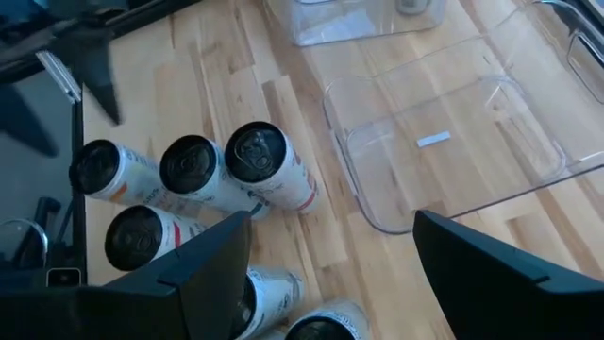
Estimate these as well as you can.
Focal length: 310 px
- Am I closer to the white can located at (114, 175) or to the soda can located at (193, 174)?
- The soda can
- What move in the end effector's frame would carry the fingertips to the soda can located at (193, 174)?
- 10.8 cm left / 4.0 cm down / 14.7 cm forward
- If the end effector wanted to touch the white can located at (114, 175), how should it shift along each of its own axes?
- 18.8 cm left / 4.7 cm down / 16.3 cm forward
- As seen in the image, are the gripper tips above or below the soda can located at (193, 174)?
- Below
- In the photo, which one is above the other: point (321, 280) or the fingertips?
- The fingertips
